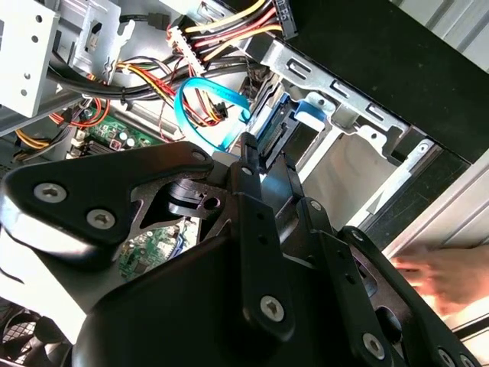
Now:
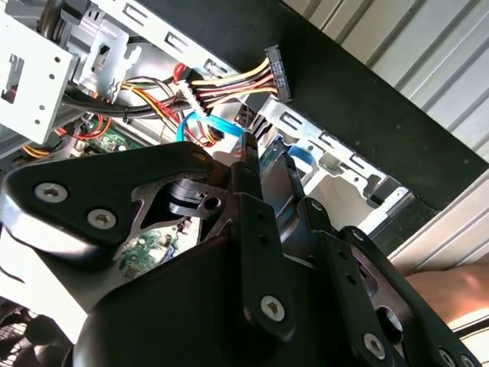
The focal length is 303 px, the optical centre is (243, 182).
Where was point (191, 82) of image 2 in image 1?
[184, 30]
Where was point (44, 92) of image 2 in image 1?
[28, 59]
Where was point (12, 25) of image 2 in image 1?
out of view
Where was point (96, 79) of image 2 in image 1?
[90, 59]
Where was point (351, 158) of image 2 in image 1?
[368, 109]
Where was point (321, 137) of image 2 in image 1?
[332, 85]
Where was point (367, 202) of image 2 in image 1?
[388, 159]
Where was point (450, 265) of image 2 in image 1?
[477, 242]
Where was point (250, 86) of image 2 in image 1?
[250, 28]
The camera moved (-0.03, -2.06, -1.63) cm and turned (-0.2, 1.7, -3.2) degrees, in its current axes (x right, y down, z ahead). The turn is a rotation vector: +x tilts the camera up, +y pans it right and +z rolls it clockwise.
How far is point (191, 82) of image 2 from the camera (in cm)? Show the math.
Same point in image 1: (184, 30)
Lens distortion: small
Without the rotation = (184, 30) rotated by (0.2, -1.7, 3.2) degrees = (183, 24)
Shift in y = 24 − 82 = -58 px
Pixels from centre = 24 − 182 = -158 px
Depth = (focal length × move down − pixels from centre × move ahead) ÷ shift = (303 × (-2.06) − (-158) × (-1.63)) ÷ (-58) = (-624.18 − 257.54) ÷ (-58) = -881.72 ÷ (-58) = 15.2 cm
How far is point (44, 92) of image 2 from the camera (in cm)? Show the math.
Same point in image 1: (28, 59)
Lens distortion: small
Without the rotation = (28, 59) rotated by (0.2, -1.7, 3.2) degrees = (21, 43)
Shift in y = 43 − 92 = -49 px
Pixels from centre = 43 − 182 = -139 px
Depth = (focal length × move down − pixels from centre × move ahead) ÷ shift = (303 × (-2.06) − (-139) × (-1.63)) ÷ (-49) = (-624.18 − 226.57) ÷ (-49) = -850.75 ÷ (-49) = 17.4 cm
